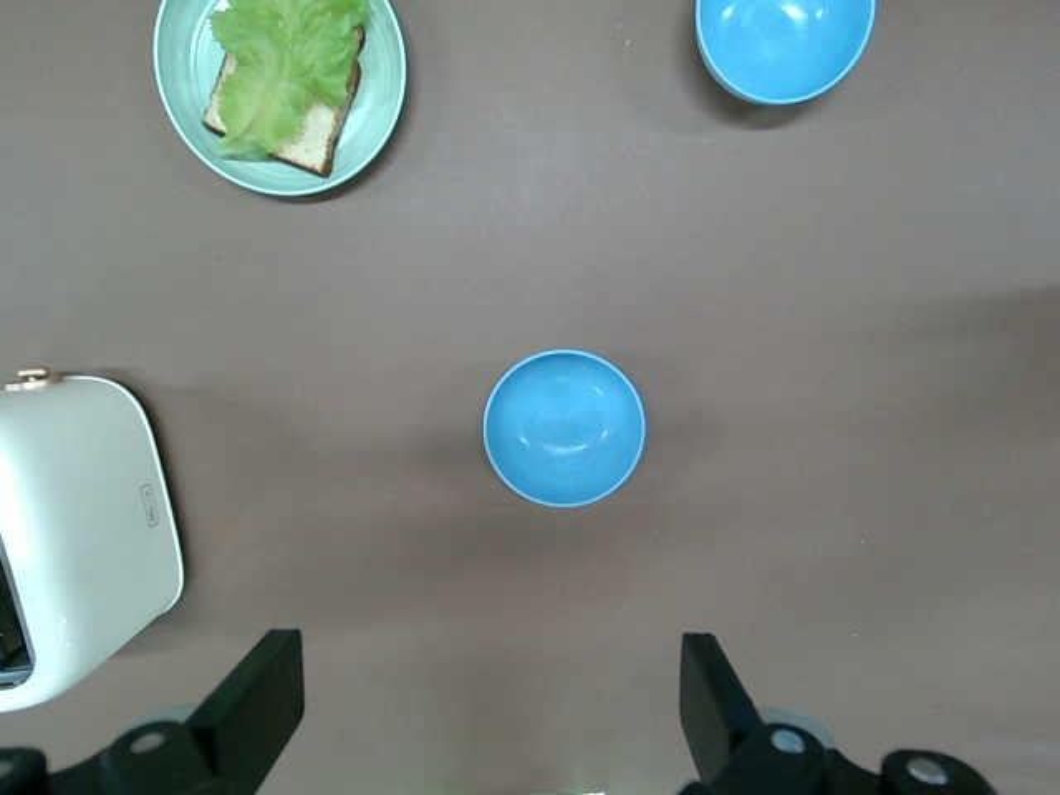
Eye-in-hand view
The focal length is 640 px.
The width of the blue bowl located at (563, 428) is 13.6 cm.
The picture puts the blue bowl located at (563, 428) at a depth of 57.0 cm.
